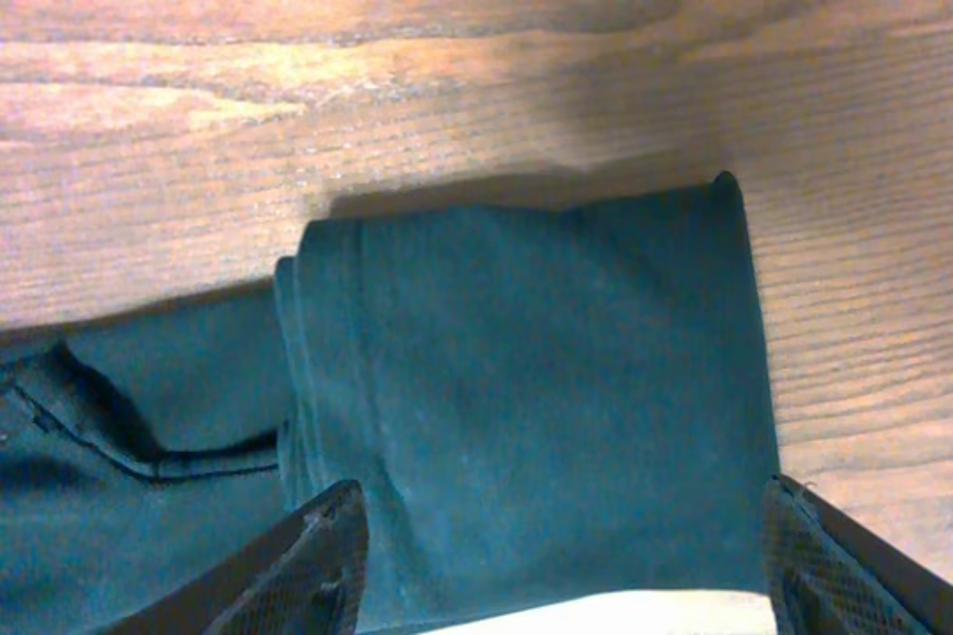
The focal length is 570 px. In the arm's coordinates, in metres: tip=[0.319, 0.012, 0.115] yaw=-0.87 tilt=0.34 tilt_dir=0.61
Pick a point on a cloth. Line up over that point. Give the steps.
Cloth: at (496, 360)
Where the gripper would land: (551, 390)
Error right in the image ≈ -0.019 m
Error up in the image ≈ 0.010 m
Image right, in the arm's axes = (cos(yaw), sin(yaw)) = (cos(-0.87), sin(-0.87)) = (0.645, -0.764)
Image up, in the arm's axes = (-sin(yaw), cos(yaw)) = (0.764, 0.645)
Move = error right · image right + error up · image up = -0.019 · (0.645, -0.764) + 0.010 · (0.764, 0.645) = (-0.005, 0.021) m
Goal = tip + move = (0.319, 0.012) + (-0.005, 0.021) = (0.314, 0.033) m
Length of the move = √((-0.005)² + 0.021²) = 0.022 m
Lined up already (within 0.02 m)? 0.022 ≥ 0.02, so no
